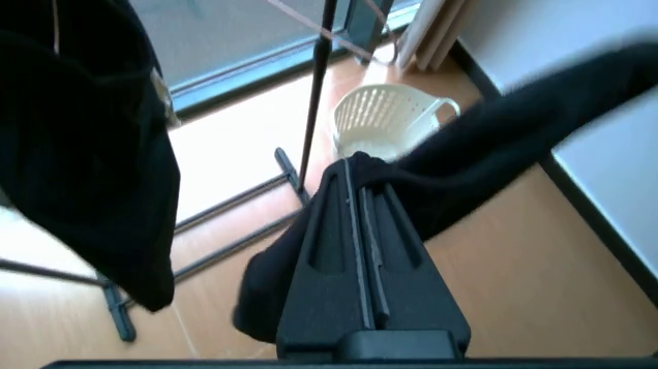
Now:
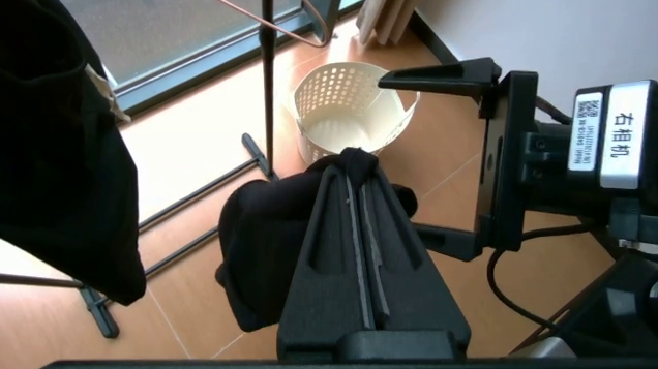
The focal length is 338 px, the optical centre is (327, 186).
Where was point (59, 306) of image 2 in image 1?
[82, 304]
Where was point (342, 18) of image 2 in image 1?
[384, 41]
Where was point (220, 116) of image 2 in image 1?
[256, 128]
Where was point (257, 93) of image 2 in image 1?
[297, 107]
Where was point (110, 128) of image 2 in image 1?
[160, 132]
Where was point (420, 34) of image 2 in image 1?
[460, 62]
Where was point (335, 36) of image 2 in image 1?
[375, 59]
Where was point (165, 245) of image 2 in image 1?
[189, 252]
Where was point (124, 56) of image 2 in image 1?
[171, 64]
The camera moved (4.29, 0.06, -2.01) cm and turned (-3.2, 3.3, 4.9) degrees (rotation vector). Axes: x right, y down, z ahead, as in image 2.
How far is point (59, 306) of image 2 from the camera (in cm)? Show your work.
Same point in image 1: (82, 304)
Lens distortion: small
Without the rotation = (82, 304) rotated by (3.2, -3.3, -4.9) degrees = (67, 309)
Shift in x = 67 - 59 = 8 px, too small to triangulate
Estimated depth ≈ 110.9 cm
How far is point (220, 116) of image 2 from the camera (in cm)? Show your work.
Same point in image 1: (256, 128)
Lens distortion: small
Without the rotation = (256, 128) rotated by (3.2, -3.3, -4.9) degrees = (229, 115)
Shift in x = 229 - 220 = 9 px, too small to triangulate
Estimated depth ≈ 139.5 cm
